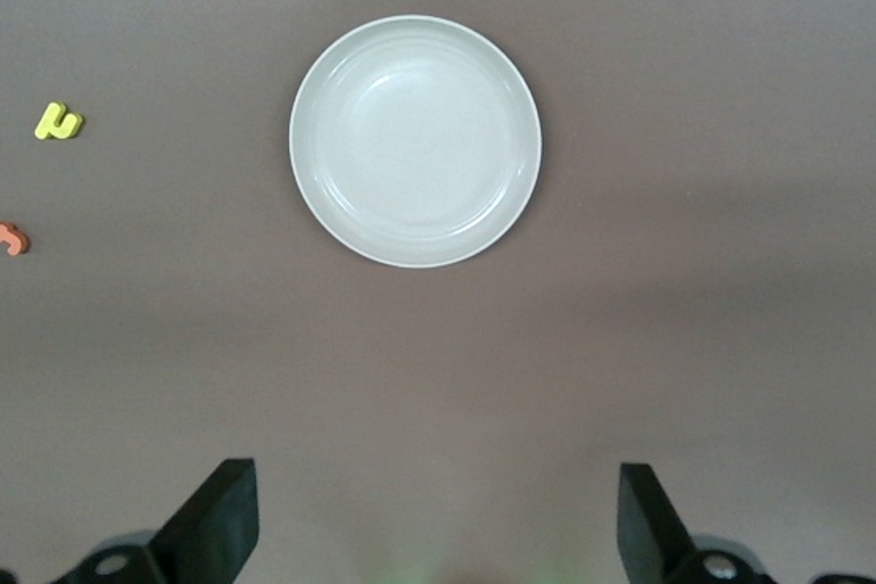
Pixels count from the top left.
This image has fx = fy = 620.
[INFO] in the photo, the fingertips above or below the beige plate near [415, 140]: Below
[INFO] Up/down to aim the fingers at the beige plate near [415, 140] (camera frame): Up
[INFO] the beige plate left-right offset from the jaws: 4.2 cm left
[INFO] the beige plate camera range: 50.5 cm
